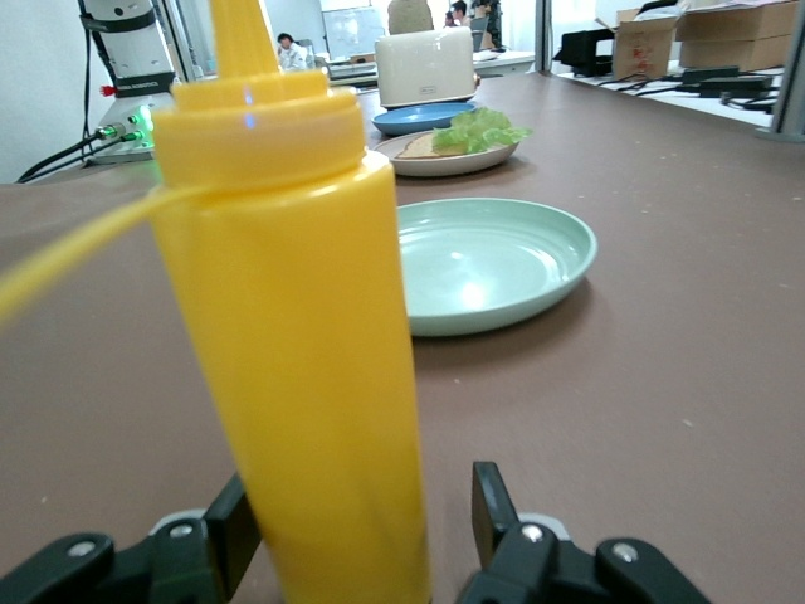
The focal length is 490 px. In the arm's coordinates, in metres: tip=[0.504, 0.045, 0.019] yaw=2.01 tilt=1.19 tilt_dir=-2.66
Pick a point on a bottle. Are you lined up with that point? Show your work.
Bottle: pixel (281, 251)
Spot straight below the gripper: (384, 530)
Gap right in the picture ~ 0.002 m
Gap up in the picture ~ -0.041 m (measured parallel to the ground, though from here the point appears above the landing spot)
Picture right, in the arm's axes = (cos(yaw), sin(yaw)) = (cos(2.01), sin(2.01)) = (-0.425, 0.905)
Picture up, in the arm's axes = (-sin(yaw), cos(yaw)) = (-0.905, -0.425)
Move = gap right * picture right + gap up * picture up = 0.002 * (-0.425, 0.905) + (-0.041) * (-0.905, -0.425) = (0.036, 0.019) m
Goal = tip + move = (0.504, 0.045) + (0.036, 0.019) = (0.540, 0.064) m
Distance to move = sqrt(0.036**2 + 0.019**2) = 0.041 m
Lined up (within 0.02 m)? 0.041 >= 0.02, so no
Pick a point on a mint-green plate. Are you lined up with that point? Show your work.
Mint-green plate: pixel (487, 263)
Spot straight below the gripper: (384, 530)
Gap right in the picture ~ 0.071 m
Gap up in the picture ~ 0.205 m
Picture right, in the arm's axes = (cos(yaw), sin(yaw)) = (cos(2.01), sin(2.01)) = (-0.425, 0.905)
Picture up, in the arm's axes = (-sin(yaw), cos(yaw)) = (-0.905, -0.425)
Move = gap right * picture right + gap up * picture up = 0.071 * (-0.425, 0.905) + 0.205 * (-0.905, -0.425) = (-0.216, -0.023) m
Goal = tip + move = (0.504, 0.045) + (-0.216, -0.023) = (0.288, 0.022) m
Distance to move = sqrt((-0.216)**2 + (-0.023)**2) = 0.217 m
Lined up (within 0.02 m)? 0.217 >= 0.02, so no
